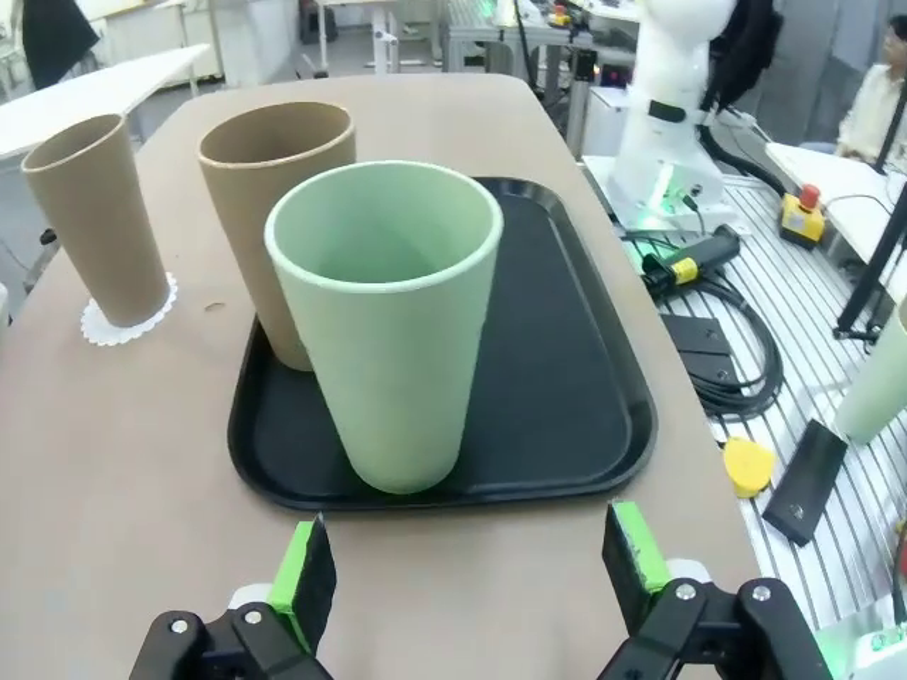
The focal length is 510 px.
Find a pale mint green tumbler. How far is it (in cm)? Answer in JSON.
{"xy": [383, 248], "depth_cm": 23.7}
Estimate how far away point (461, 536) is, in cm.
26.3
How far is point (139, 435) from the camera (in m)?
0.293
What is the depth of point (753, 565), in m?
0.243
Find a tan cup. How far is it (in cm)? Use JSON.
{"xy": [80, 173], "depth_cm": 25.3}
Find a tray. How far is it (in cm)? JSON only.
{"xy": [561, 411], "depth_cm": 31.9}
